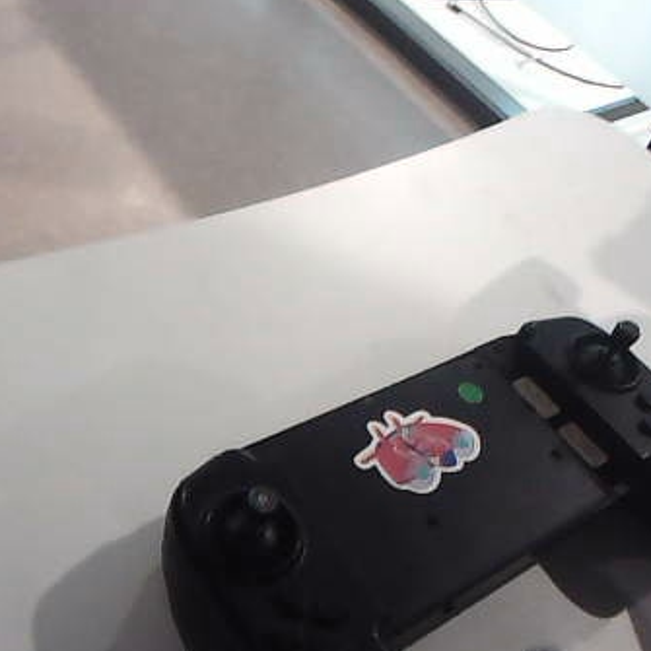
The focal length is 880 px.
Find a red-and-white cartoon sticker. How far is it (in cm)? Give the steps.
Pixel: (420, 445)
Edge pixels: (372, 436), (462, 466)
Apparent span = √((462 − 372)² + (466 − 436)²) = 95 px
Actual span ≈ 3.4 cm
Depth = focal length × actual span / apparent span = 880 × 3.4 / 95 = 31.5 cm
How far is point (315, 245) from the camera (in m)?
0.42
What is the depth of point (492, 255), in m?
0.44
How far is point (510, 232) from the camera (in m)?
0.46
